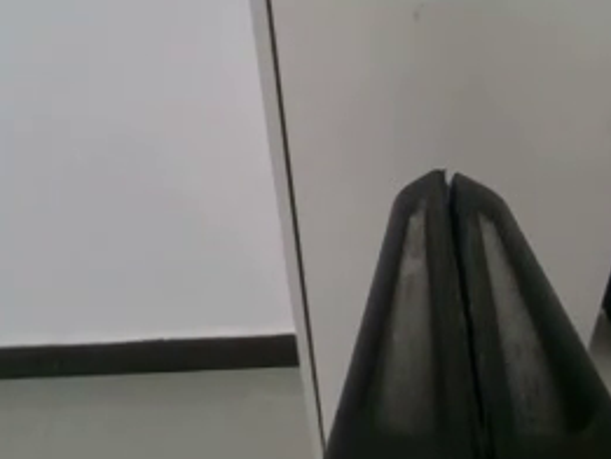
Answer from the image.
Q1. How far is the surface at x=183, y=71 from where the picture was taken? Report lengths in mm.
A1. Roughly 730 millimetres.

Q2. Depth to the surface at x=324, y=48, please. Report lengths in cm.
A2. 40.9 centimetres, roughly.

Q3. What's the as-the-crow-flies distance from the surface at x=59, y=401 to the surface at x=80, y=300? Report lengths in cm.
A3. Approximately 15.9 centimetres.

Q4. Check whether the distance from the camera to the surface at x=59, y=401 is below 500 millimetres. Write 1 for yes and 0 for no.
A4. 0

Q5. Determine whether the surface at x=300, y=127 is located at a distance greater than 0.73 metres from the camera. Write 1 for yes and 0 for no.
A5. 0

